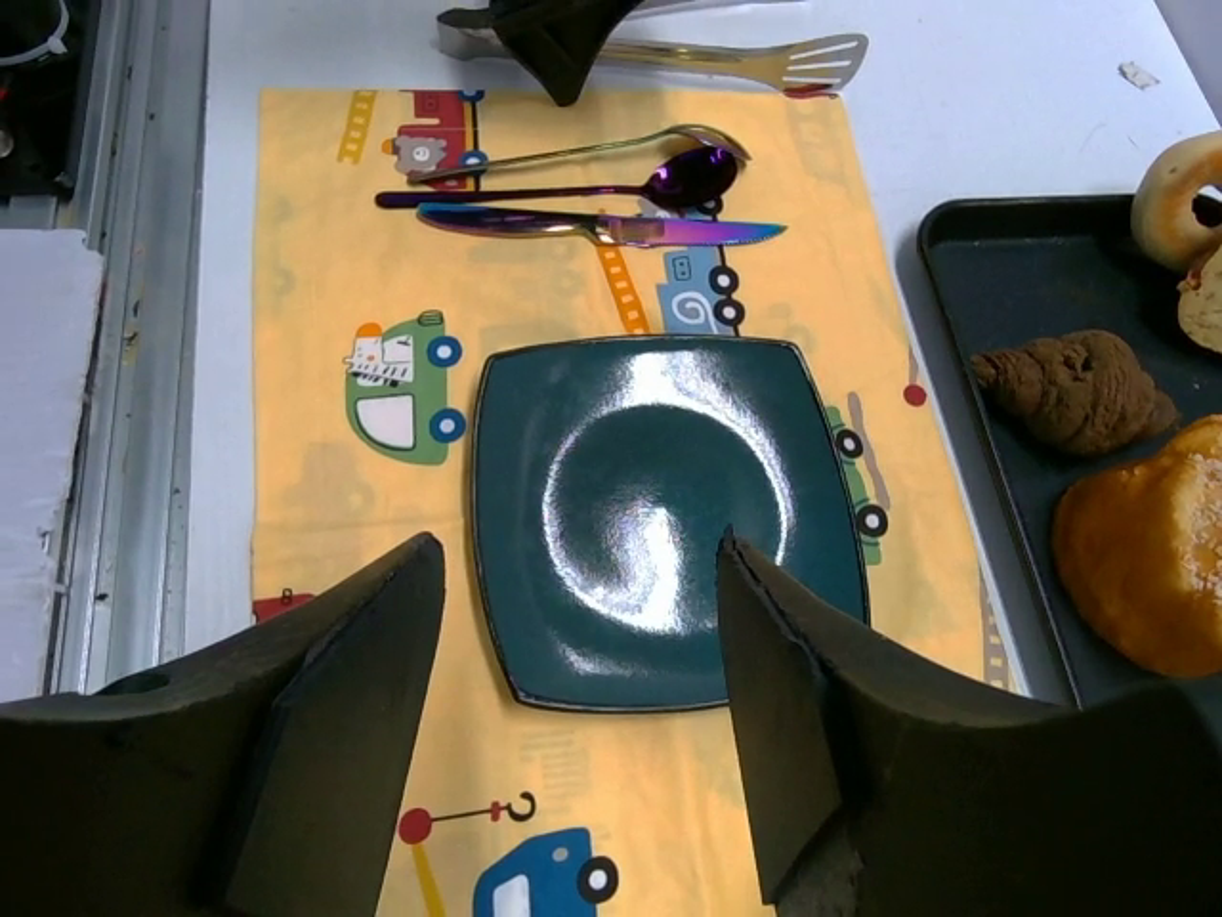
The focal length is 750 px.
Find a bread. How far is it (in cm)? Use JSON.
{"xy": [1135, 526], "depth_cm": 35.4}
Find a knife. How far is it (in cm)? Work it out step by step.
Position in the image: (461, 218)
Edge pixels: (420, 218), (765, 239)
Size in the image = sqrt((765 - 420)^2 + (239 - 218)^2) = 346 px
Real size: about 20.2 cm
Distance = focal length * real size / size in the image = 750 * 20.2 / 346 = 43.8 cm
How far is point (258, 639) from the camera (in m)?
0.092
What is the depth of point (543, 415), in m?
0.364
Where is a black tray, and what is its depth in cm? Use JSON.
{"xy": [1051, 266], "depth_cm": 47.6}
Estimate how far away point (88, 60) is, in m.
0.431
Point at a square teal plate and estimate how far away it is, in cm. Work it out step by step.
Position in the image: (625, 449)
Edge pixels: (473, 541), (847, 503)
Size in the image = sqrt((847 - 473)^2 + (541 - 503)^2) = 376 px
Real size: about 18.3 cm
Distance = focal length * real size / size in the image = 750 * 18.3 / 376 = 36.5 cm
